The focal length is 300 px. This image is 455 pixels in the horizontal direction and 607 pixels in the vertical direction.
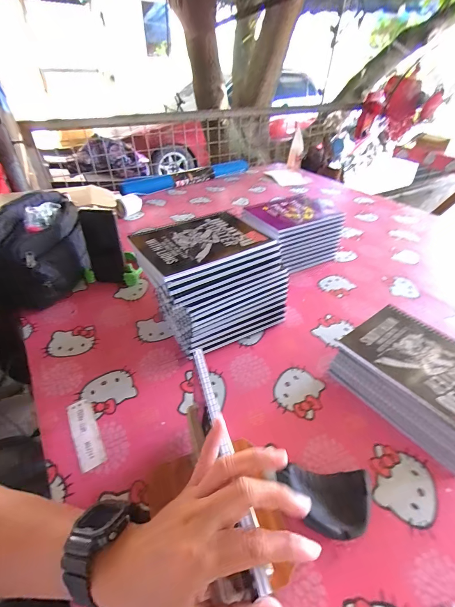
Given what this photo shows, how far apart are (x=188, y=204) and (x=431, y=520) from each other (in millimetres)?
1029

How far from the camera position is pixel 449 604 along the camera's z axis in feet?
0.90

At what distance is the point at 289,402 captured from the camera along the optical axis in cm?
44.0

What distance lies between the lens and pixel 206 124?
4.107ft

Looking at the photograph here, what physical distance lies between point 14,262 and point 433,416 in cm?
69.8

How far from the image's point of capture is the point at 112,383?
468 mm

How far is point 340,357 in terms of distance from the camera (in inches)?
18.06

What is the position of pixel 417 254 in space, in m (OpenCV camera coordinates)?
(0.503, -0.129, 0.781)

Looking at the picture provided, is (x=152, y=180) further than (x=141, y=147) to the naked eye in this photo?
No

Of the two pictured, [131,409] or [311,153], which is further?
[311,153]

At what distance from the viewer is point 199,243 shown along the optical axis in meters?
0.47

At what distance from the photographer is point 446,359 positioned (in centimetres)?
42.9

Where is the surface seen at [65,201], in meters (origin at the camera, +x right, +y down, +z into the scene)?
(-0.361, -0.227, 0.658)

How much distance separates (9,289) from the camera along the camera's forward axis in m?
0.59

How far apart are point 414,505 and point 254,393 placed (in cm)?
22.7

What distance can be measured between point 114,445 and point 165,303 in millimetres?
199

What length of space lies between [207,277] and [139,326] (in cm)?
21.0

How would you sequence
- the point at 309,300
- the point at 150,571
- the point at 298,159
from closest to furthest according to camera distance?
the point at 150,571 < the point at 309,300 < the point at 298,159

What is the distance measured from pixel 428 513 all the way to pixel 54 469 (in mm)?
443

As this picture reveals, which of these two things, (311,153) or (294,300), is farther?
(311,153)

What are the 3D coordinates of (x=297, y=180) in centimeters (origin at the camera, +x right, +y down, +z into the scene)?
(32.1, -56.9, 135.9)

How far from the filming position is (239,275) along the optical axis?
458 millimetres

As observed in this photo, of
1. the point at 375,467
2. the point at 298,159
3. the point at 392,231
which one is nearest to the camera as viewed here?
the point at 375,467
